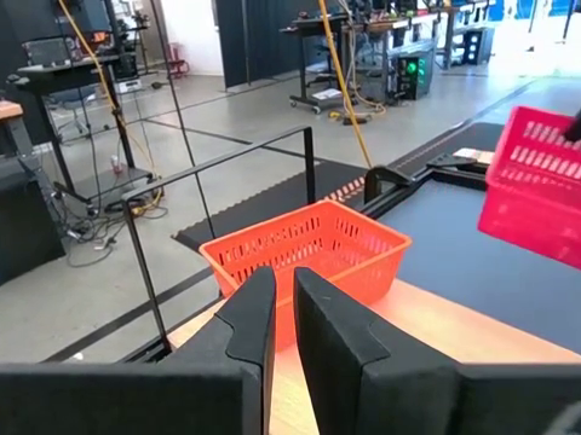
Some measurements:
**Which direction and how far sideways to align the fingertips with the orange basket near (306, 247) in centimeters?**
5.1 right

**Looking down the gripper's axis, how far ahead of the tips is the orange basket near (306, 247) in centimeters? Leave out the unit.**
27.7

